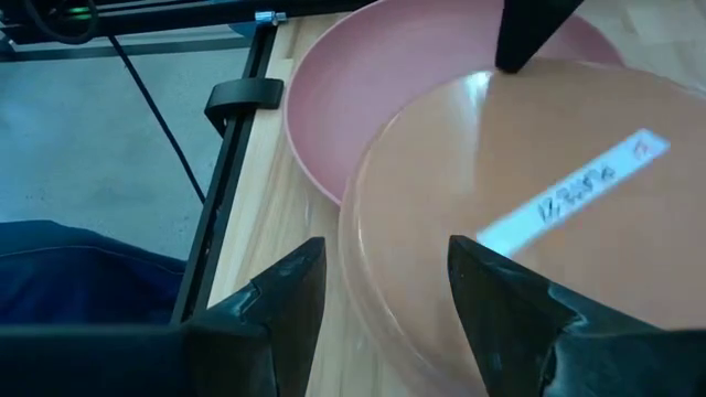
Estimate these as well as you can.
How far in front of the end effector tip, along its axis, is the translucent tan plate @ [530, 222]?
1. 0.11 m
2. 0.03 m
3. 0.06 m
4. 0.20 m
2
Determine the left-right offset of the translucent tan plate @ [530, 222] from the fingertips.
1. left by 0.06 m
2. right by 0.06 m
2
